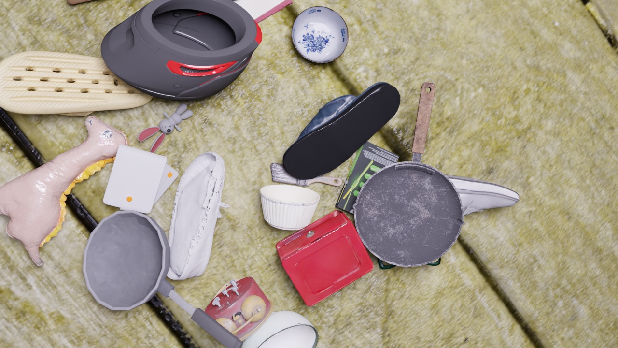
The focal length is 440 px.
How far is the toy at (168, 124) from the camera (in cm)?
85.4
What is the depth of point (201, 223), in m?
0.806
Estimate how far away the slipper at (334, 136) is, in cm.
88.7
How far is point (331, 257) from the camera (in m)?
0.805
